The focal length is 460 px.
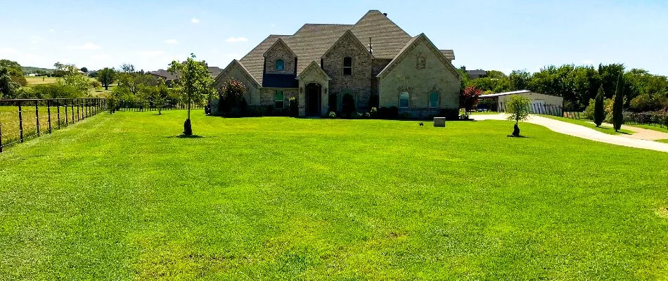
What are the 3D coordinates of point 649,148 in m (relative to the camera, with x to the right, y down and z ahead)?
(16.76, 0.43, 24.62)

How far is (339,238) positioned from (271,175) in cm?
557

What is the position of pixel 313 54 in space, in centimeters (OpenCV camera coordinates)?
(-210, -902, 4850)

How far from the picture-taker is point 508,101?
30.6m

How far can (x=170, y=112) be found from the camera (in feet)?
173

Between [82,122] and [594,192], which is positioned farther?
[82,122]

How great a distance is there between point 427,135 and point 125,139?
16.6m

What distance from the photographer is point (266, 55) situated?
1812 inches

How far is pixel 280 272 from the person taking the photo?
22.2 ft

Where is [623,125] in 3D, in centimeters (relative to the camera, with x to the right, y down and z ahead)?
(3111, -163, 4981)

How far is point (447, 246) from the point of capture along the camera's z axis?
25.4 ft

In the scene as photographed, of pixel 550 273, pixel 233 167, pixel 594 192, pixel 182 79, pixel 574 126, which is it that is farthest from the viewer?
pixel 574 126

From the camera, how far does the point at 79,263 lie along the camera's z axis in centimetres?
688

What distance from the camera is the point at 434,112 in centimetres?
4584

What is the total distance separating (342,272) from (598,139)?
29.0m

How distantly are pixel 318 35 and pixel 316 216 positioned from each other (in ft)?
145

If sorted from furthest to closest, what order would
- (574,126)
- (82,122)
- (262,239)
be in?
(574,126), (82,122), (262,239)

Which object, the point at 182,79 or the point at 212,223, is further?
the point at 182,79

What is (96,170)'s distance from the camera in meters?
13.6

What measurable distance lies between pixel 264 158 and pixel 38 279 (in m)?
10.3

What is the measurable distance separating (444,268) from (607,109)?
5742cm

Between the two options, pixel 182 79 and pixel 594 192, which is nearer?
pixel 594 192

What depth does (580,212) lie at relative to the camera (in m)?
9.80
